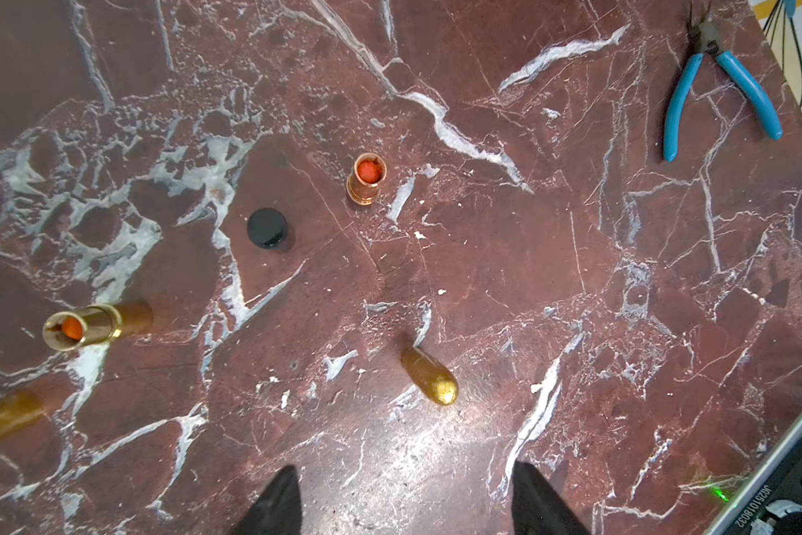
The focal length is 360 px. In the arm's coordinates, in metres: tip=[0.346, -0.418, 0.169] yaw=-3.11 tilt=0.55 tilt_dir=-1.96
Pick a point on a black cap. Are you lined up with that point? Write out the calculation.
Black cap: at (266, 224)
Going straight down, the gripper lands at: (352, 362)
Gap right in the picture ≈ -0.049 m
Gap up in the picture ≈ 0.078 m
Picture right, in the arm's axes = (cos(yaw), sin(yaw)) = (cos(-3.11), sin(-3.11)) = (-1.000, -0.032)
Picture up, in the arm's axes = (-sin(yaw), cos(yaw)) = (0.032, -1.000)
Move = gap right * picture right + gap up * picture up = -0.049 * (-1.000, -0.032) + 0.078 * (0.032, -1.000) = (0.051, -0.076) m
New position = tip + move = (0.346, -0.418) + (0.051, -0.076) = (0.397, -0.494) m
Distance to move = sqrt(0.051^2 + (-0.076)^2) = 0.092 m
Lined up (within 0.02 m)? 0.092 >= 0.02, so no
